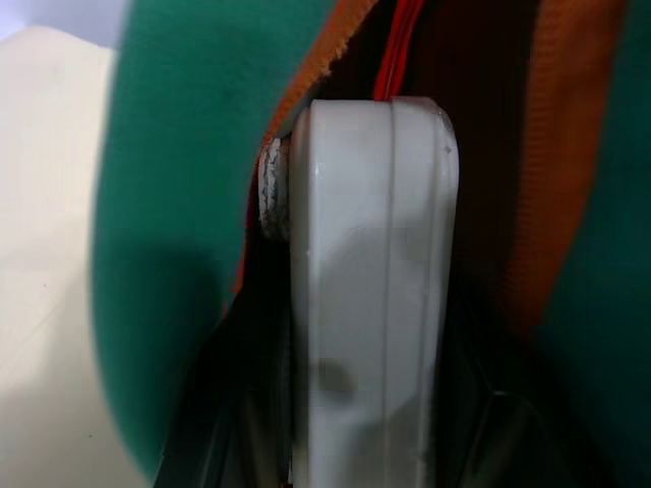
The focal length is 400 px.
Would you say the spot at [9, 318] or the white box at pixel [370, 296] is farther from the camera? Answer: The spot at [9, 318]
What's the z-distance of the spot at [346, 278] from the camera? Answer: Roughly 6.5 cm
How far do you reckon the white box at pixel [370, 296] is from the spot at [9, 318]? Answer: Roughly 21.5 cm
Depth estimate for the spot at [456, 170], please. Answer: Roughly 6.4 cm
